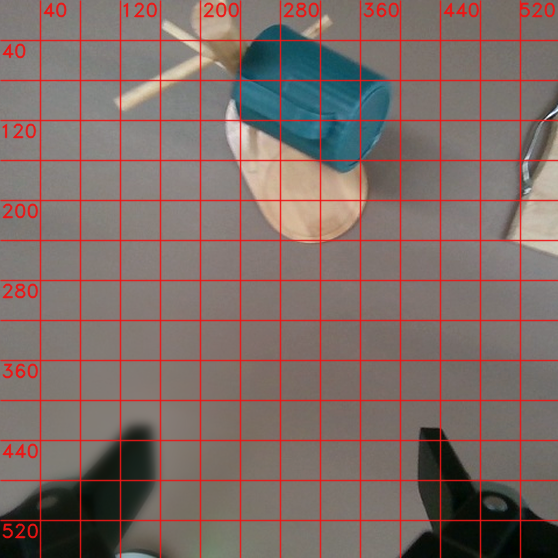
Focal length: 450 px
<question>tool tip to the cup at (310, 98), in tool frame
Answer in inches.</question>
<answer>0.3 inches to the right, 7.0 inches up and 6.5 inches forward.</answer>
